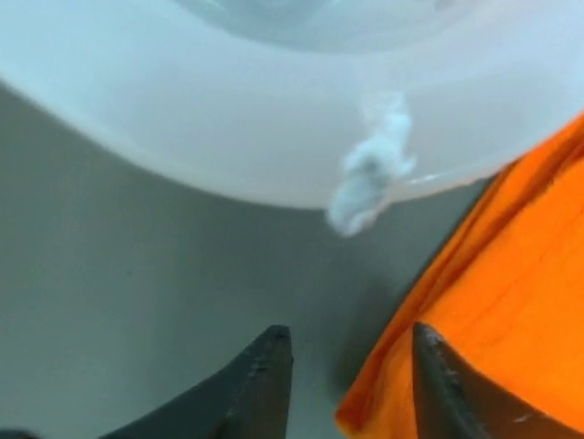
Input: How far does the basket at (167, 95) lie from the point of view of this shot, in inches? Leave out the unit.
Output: 1.9
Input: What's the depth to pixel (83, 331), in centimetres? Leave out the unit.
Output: 15.4
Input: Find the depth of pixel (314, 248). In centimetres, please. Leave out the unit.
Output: 15.7
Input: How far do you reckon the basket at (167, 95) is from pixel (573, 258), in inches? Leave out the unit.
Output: 5.7
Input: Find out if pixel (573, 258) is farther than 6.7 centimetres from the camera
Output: Yes.
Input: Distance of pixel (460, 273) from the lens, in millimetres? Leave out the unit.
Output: 157
